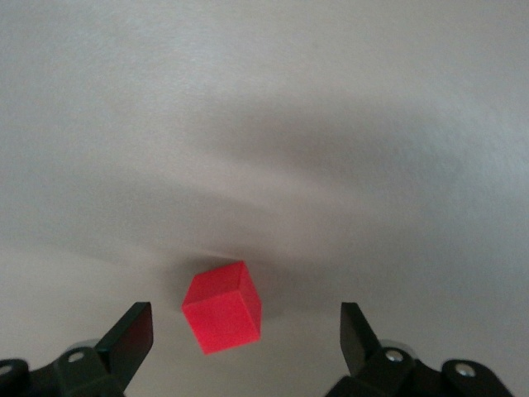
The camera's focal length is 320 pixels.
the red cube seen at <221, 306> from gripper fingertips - 2.1 centimetres
